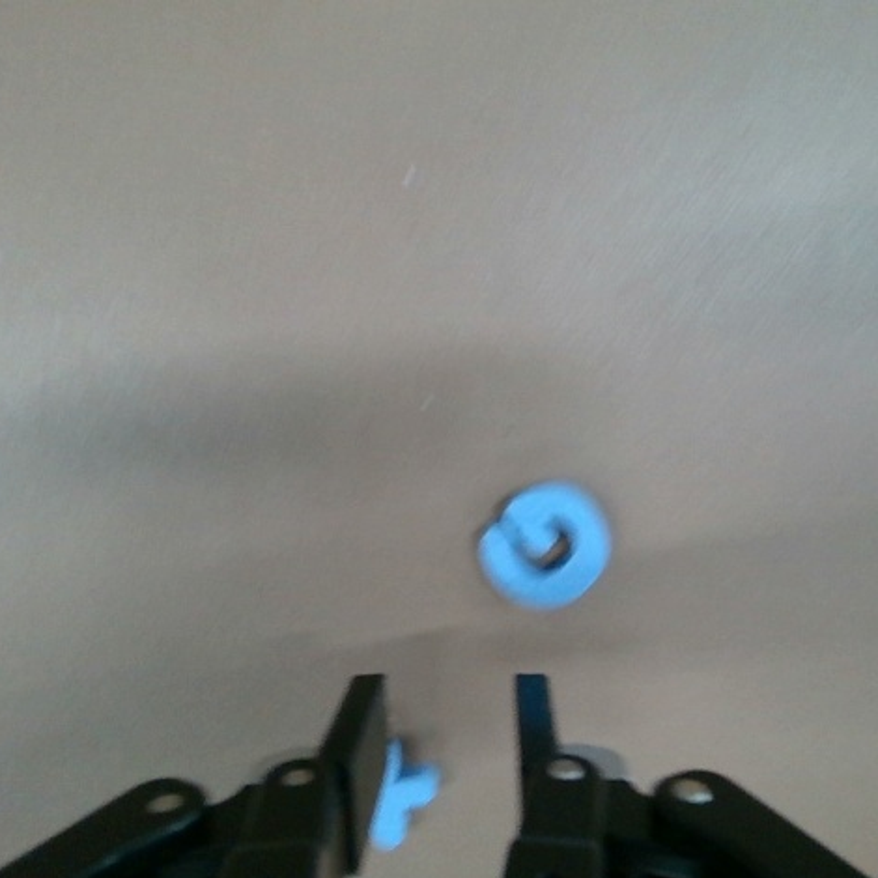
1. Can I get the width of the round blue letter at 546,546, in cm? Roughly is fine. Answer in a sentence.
The round blue letter at 546,546 has a width of 3 cm.
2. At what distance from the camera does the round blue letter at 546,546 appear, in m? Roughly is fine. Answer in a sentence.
Seen from the camera, the round blue letter at 546,546 lies at a depth of 0.19 m.
